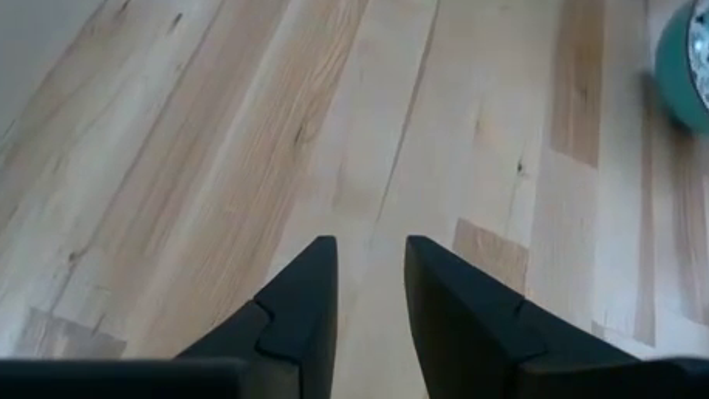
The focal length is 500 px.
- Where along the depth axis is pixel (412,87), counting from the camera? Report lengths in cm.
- Roughly 30.1 cm.
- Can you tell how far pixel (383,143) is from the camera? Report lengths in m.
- Roughly 0.280 m.
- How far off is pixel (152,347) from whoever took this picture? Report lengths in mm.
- Roughly 206 mm.
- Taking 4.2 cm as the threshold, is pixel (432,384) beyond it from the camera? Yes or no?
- Yes.
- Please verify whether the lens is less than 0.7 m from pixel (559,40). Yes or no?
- Yes.
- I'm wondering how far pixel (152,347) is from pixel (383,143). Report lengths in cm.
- Roughly 15.5 cm.
